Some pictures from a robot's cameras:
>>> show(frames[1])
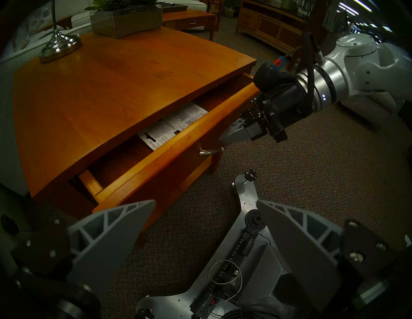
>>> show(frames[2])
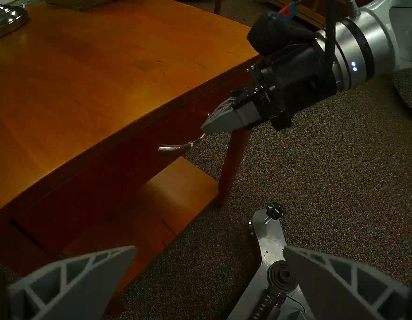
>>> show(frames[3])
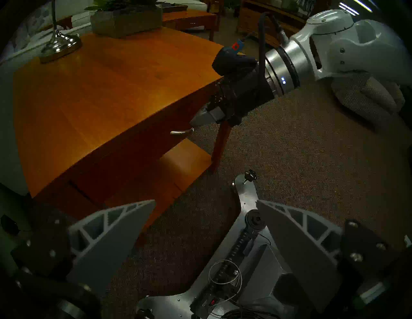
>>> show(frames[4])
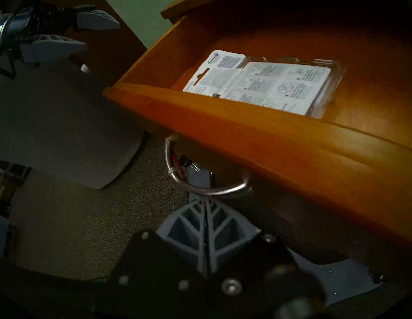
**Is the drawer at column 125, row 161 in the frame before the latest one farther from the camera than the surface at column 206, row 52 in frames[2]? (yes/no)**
no

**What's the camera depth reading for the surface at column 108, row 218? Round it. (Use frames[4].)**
approx. 104 cm

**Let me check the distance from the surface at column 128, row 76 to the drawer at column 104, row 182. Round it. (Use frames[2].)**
approx. 14 cm

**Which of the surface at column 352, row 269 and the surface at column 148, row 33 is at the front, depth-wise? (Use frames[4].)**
the surface at column 352, row 269

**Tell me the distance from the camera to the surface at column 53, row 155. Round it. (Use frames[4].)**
approx. 87 cm

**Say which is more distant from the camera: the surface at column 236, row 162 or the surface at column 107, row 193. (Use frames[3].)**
the surface at column 236, row 162

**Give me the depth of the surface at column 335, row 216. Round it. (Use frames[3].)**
approx. 83 cm

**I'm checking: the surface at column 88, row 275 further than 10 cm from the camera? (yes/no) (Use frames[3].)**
no

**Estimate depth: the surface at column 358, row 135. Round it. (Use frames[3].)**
approx. 135 cm

